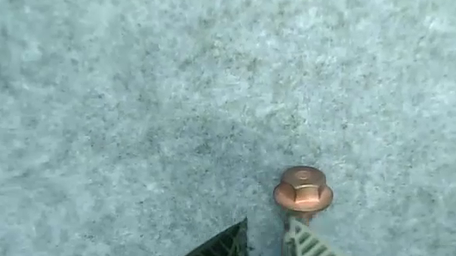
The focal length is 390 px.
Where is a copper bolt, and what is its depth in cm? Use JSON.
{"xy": [304, 193], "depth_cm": 12.5}
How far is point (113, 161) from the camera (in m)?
0.14
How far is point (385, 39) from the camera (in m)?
0.12
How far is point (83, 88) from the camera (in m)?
0.13
